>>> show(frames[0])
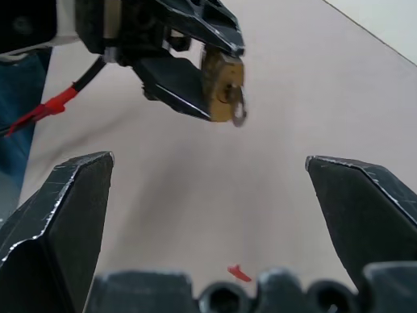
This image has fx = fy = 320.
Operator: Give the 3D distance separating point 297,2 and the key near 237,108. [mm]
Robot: 390
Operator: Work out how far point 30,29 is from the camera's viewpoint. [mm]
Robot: 127
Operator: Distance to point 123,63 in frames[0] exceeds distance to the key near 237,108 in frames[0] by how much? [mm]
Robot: 34
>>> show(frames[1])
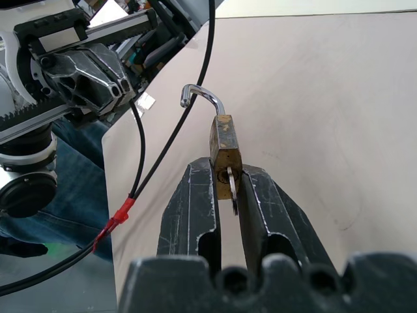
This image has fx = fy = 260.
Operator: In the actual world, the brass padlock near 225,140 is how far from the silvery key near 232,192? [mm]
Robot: 19
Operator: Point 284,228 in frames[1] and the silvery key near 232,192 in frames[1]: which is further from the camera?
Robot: silvery key near 232,192 in frames[1]
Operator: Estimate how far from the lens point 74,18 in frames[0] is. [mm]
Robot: 144
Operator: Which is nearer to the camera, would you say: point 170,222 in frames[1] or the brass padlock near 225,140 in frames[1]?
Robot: point 170,222 in frames[1]
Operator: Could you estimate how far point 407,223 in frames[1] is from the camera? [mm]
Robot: 149
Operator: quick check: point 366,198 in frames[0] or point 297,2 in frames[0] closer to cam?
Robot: point 366,198 in frames[0]
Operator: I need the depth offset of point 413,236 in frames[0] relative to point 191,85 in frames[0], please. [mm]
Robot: -71
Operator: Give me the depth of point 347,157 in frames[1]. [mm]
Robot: 197
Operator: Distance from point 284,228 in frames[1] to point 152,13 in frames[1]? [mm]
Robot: 162
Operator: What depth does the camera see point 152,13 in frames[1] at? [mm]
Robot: 168
